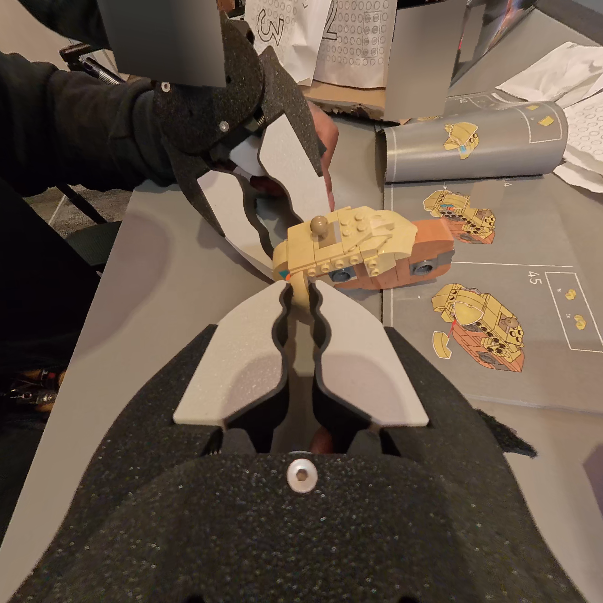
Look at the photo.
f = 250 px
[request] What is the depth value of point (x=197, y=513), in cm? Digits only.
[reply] 4.4
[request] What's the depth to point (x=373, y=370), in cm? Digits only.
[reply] 7.7
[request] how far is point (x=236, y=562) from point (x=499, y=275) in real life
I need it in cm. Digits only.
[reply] 21.0
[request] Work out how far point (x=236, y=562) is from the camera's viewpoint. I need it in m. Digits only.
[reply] 0.040
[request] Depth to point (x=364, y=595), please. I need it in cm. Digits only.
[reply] 3.7
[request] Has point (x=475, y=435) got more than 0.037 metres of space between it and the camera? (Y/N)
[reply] Y
